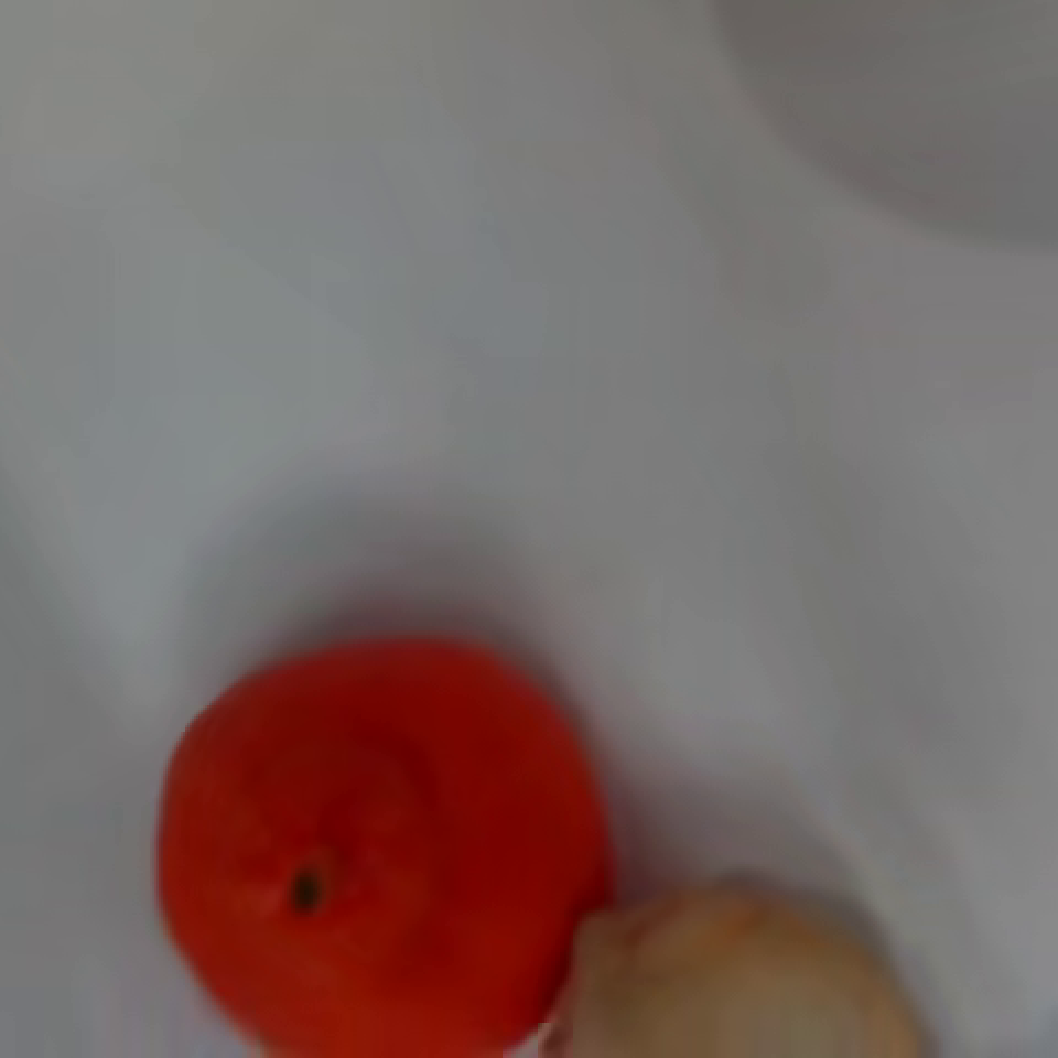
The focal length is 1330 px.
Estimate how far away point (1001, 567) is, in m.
0.247
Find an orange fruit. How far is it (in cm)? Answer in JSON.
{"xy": [386, 858], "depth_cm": 20.4}
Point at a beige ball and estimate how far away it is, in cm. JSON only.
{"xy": [719, 970], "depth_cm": 21.7}
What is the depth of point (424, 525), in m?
0.264
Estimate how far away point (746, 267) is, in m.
0.264
